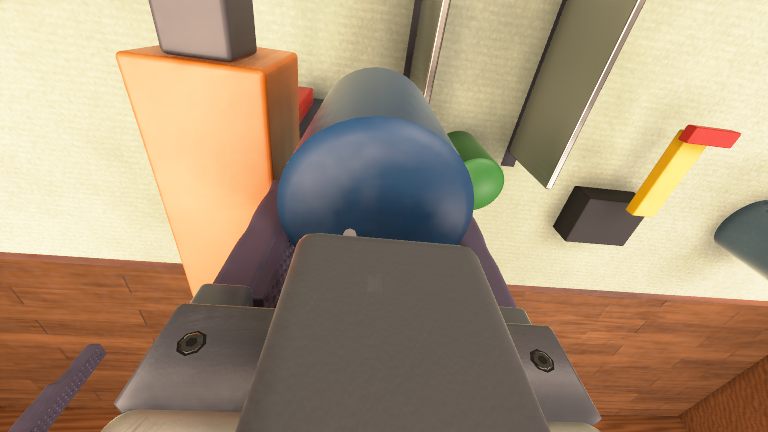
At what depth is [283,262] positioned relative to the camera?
9.6 centimetres

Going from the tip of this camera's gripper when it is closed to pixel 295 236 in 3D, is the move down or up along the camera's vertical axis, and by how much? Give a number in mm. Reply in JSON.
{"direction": "down", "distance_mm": 32}

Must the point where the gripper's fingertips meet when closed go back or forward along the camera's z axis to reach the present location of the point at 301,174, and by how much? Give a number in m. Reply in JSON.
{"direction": "back", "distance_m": 0.085}

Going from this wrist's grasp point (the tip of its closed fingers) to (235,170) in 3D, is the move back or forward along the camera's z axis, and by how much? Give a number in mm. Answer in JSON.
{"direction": "back", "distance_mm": 45}

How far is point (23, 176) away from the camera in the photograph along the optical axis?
36.6 centimetres

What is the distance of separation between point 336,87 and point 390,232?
76 millimetres

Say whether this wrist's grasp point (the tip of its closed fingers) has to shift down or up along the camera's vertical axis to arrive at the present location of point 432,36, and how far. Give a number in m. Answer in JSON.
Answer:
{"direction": "up", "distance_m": 0.110}

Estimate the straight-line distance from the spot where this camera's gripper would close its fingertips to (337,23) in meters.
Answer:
0.208

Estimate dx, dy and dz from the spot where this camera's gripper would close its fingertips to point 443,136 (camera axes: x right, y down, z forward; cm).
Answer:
(2.4, 0.4, -8.3)

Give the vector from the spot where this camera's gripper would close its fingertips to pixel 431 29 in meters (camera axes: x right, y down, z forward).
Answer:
(0.044, -0.119, 0.066)

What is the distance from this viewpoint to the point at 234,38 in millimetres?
105

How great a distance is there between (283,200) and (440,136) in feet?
0.156

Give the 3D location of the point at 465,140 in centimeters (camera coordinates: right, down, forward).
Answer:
(9.0, -8.3, 33.0)

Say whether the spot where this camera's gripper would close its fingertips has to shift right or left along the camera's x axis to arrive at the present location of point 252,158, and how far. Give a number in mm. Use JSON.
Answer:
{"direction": "left", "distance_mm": 45}

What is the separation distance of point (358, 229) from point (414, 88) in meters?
0.075

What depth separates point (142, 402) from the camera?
0.150ft

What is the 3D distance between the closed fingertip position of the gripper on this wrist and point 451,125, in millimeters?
221

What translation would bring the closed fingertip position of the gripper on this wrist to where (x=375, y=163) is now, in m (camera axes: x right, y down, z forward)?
(0.005, 0.012, -0.087)

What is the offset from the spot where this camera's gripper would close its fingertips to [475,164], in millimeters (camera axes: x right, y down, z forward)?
(95, -24, 123)

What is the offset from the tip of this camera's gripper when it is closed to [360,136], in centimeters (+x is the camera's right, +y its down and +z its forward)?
(0.1, 0.6, -9.1)
